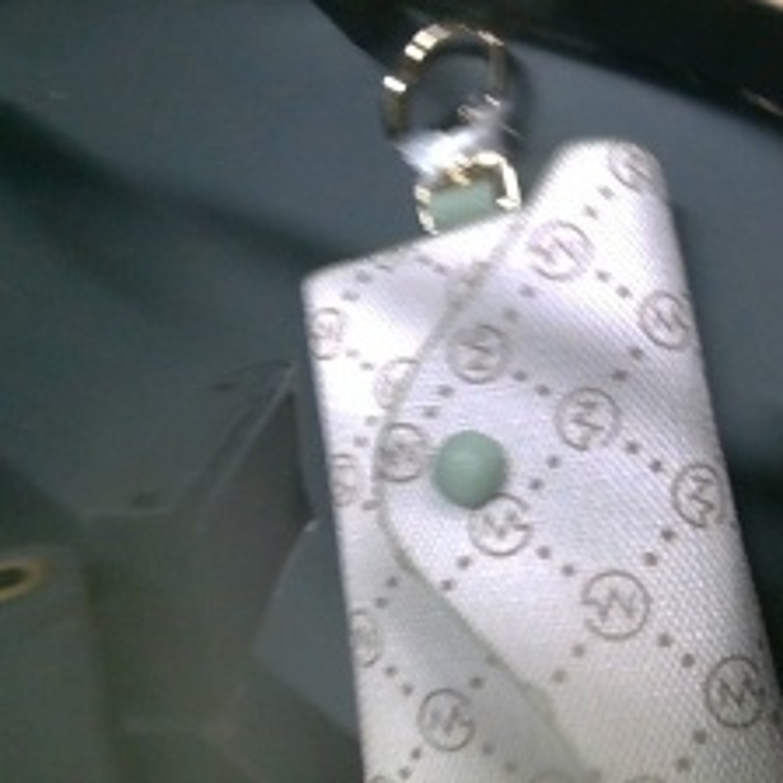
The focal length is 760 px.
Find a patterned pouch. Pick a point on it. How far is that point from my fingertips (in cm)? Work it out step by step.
Where the fingertips would meet: at (548, 407), depth ≈ 11.2 cm
Patterned pouch: at (543, 505), depth ≈ 10.3 cm
Ahead = object depth − fingertip depth = 10.3 − 11.2 = -0.9 cm
Right of the fingertips ≈ -0.1 cm
Down from the fingertips ≈ 1.3 cm
Straight-line distance = √(ahead² + right² + down²) = √((-0.9)² + (-0.1)² + 1.3²) = 1.6 cm
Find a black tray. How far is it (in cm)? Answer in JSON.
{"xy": [12, 207], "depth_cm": 18.3}
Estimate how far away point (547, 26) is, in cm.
13.9
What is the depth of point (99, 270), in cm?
17.0
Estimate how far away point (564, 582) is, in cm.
10.0
